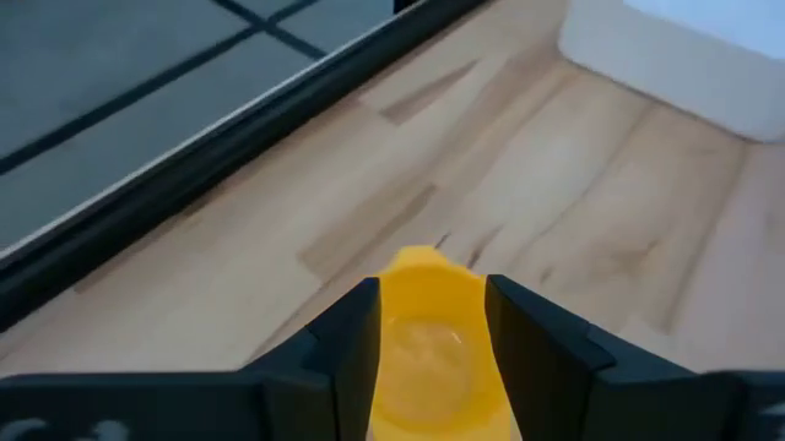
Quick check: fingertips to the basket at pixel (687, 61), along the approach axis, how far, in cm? 20.7
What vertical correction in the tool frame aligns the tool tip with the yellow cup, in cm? down: 6.1
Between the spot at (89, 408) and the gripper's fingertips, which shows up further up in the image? the gripper's fingertips
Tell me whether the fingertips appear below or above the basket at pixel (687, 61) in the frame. below
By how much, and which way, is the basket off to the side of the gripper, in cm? right: 19.7
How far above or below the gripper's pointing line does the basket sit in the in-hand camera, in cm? up: 6.9
